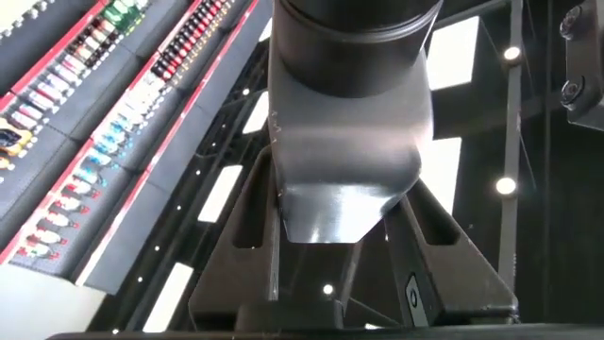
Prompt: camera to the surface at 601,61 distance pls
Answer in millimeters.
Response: 183 mm

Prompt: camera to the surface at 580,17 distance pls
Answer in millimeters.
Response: 219 mm

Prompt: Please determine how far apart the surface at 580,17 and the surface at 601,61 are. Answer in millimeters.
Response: 61 mm

